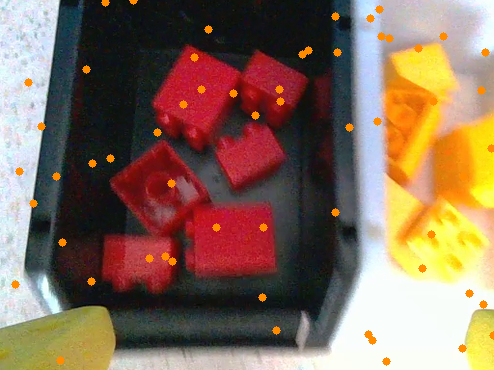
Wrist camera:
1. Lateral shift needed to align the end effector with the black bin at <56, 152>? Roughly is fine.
Should be 9 centimetres to the left.
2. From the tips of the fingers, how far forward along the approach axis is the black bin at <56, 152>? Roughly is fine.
About 6 centimetres along the axis.
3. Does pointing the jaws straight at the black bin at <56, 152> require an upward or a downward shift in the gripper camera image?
Up, in the camera frame.
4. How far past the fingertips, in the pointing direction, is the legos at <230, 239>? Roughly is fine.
Around 8 centimetres forward.
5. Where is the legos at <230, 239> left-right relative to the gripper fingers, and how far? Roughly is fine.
Just about 3 centimetres to the left.
